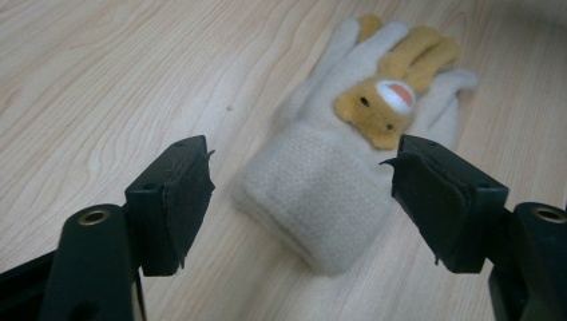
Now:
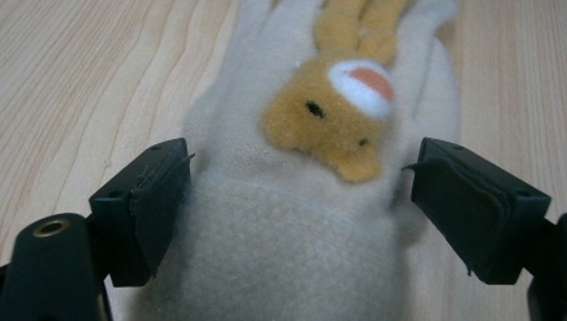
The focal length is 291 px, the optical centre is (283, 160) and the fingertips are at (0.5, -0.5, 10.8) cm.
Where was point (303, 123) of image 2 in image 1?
[356, 108]
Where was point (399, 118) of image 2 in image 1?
[417, 121]
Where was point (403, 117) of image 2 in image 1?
[421, 122]
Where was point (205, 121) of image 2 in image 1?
[303, 97]
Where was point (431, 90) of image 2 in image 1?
[444, 117]
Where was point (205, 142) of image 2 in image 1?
[300, 108]
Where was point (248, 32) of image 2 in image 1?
[337, 53]
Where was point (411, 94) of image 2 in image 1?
[431, 113]
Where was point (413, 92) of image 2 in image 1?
[433, 113]
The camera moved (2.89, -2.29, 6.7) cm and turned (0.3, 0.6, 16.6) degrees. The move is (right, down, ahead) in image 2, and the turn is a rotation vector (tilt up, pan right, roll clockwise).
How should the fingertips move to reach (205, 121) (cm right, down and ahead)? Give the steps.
Match in image 1: (303, 97)
Lens distortion: small
Without the rotation = (303, 97) rotated by (-0.3, -0.6, -16.6) degrees = (281, 96)
Parallax in x = 281 - 205 = 76 px
Pixels from centre = 281 - 283 = -2 px
Depth = (focal length * move right - pixels from centre * move ahead) / parallax = (291 * 2.89 - (-2) * 6.7) / 76 = (840.99 - (-13.4)) / 76 = 854.39 / 76 = 11.2 cm
Right of the camera = (x - centre x) * depth / focal length = (205 - 283) * 11.2 / 291 = -3.0 cm
Down from the camera = (y - centre y) * depth / focal length = (121 - 160) * 11.2 / 291 = -1.5 cm
Offset = (right, down, depth) - fingertips = (-3.0, -1.5, 11.2) - (0.5, -0.5, 10.8) = (-3.5, -1.0, 0.4) cm
Between the fingers? maybe
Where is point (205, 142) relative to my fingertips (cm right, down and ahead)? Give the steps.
Match in image 1: (300, 108)
Lens distortion: small
Without the rotation = (300, 108) rotated by (-0.3, -0.6, -16.6) degrees = (282, 107)
Parallax in x = 282 - 205 = 77 px
Pixels from centre = 282 - 283 = -1 px
Depth = (focal length * move right - pixels from centre * move ahead) / parallax = (291 * 2.89 - (-1) * 6.7) / 77 = (840.99 - (-6.7)) / 77 = 847.69 / 77 = 11.0 cm
Right of the camera = (x - centre x) * depth / focal length = (205 - 283) * 11.0 / 291 = -2.9 cm
Down from the camera = (y - centre y) * depth / focal length = (142 - 160) * 11.0 / 291 = -0.7 cm
Offset = (right, down, depth) - fingertips = (-2.9, -0.7, 11.0) - (0.5, -0.5, 10.8) = (-3.4, -0.2, 0.2) cm
Between the fingers? maybe
